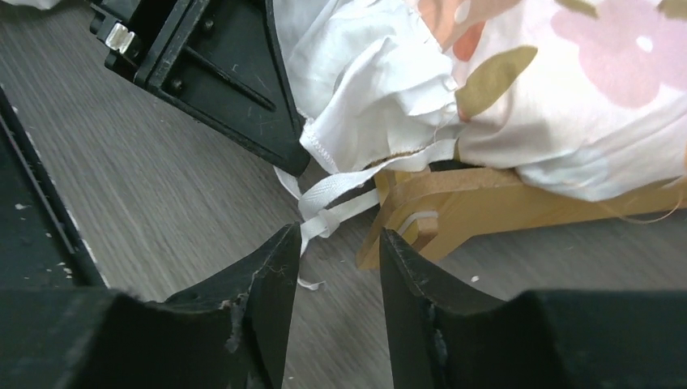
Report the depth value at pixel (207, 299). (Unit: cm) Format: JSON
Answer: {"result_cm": 7.2}
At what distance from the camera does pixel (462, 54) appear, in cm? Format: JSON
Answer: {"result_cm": 14.4}
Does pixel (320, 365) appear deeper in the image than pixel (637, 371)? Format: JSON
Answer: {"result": true}
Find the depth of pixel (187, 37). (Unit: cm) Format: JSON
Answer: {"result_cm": 14.3}
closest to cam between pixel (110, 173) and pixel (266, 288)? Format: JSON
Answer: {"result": "pixel (266, 288)"}
